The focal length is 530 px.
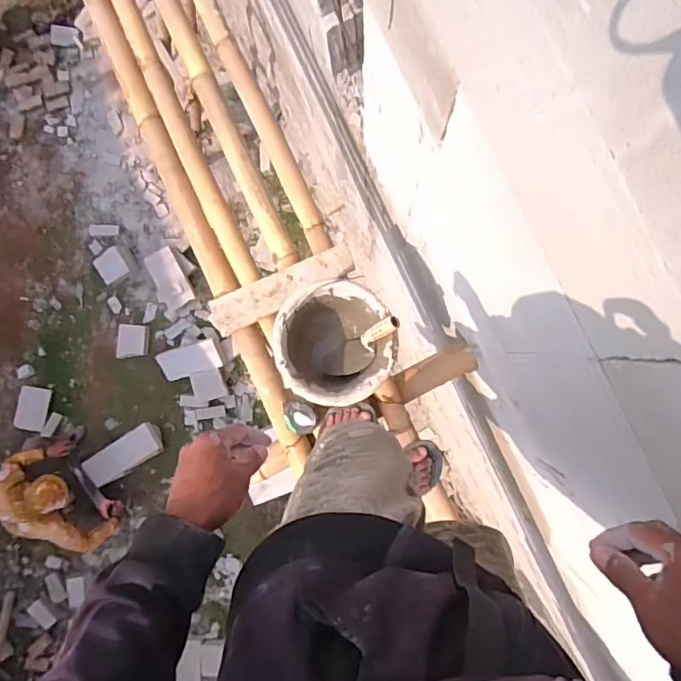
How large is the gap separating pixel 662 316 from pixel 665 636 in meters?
0.23

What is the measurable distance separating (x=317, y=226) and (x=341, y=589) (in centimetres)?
97.0

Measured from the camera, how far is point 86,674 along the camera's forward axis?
1.094 feet

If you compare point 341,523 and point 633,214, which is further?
point 341,523

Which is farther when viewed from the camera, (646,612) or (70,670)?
(646,612)

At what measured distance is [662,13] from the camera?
0.28 metres

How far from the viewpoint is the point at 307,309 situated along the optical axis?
1.16 metres

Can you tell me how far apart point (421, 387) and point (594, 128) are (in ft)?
3.18

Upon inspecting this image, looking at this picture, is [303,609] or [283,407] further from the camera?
[283,407]

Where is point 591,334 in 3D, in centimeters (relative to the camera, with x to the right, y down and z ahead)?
(26.0, -0.6, 55.1)

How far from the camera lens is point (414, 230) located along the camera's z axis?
122.2 cm

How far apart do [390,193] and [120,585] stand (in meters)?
1.12

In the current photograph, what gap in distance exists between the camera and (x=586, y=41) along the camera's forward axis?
345 mm

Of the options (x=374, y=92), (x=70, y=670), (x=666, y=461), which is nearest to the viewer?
(x=70, y=670)

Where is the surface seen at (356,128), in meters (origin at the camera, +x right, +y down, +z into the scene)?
(0.041, -0.562, 1.408)

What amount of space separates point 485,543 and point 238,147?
0.99 m

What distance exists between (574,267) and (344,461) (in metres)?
0.38

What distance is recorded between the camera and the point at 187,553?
0.41 meters

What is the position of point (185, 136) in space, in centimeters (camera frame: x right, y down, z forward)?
(-36.2, -47.7, 124.8)

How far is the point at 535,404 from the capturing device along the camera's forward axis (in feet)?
2.94

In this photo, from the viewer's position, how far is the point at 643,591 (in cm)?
39.0

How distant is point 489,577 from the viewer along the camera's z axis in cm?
48.3

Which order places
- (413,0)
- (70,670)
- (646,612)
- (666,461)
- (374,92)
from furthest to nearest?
(374,92) > (413,0) > (666,461) > (646,612) > (70,670)
